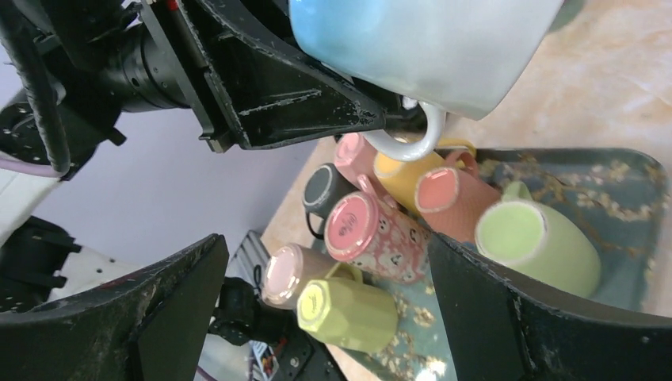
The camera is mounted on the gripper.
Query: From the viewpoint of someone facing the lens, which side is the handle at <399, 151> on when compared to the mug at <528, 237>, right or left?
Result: right
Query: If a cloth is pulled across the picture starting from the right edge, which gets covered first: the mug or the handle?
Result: the mug
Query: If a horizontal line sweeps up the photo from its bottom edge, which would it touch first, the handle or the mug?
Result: the mug
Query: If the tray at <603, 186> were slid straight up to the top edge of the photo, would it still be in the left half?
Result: no
